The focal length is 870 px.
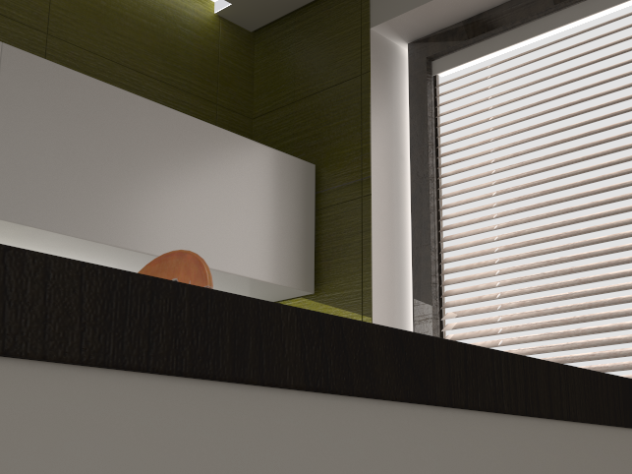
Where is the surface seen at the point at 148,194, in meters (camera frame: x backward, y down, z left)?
(-2.37, -0.11, 0.44)

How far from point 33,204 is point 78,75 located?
375 millimetres

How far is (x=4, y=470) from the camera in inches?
16.3

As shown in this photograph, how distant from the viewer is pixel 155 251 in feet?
7.71

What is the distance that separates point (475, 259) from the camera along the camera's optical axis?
11467 mm

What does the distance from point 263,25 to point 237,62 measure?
0.57 feet

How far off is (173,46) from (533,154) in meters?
9.67

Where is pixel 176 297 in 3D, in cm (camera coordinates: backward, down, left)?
(-50, 3, 8)

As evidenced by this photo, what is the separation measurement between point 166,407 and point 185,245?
1959 mm

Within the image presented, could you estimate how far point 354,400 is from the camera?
23.5 inches

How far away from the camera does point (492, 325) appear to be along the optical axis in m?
11.2

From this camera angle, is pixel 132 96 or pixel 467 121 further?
pixel 467 121

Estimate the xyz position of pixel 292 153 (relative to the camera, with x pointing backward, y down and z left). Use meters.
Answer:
(-2.99, -0.28, 0.08)

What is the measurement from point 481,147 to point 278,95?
9182mm

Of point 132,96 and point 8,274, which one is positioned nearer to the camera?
point 8,274

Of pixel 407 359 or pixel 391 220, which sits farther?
pixel 391 220

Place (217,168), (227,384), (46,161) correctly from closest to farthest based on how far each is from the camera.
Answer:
(227,384), (46,161), (217,168)

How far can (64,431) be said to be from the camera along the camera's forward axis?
44 cm

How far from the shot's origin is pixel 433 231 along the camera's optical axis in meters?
2.71

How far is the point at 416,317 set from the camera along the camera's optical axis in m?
2.67

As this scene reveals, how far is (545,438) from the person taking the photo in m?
0.77

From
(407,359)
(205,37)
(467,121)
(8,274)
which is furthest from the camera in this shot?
(467,121)

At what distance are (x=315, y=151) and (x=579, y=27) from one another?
1084 cm
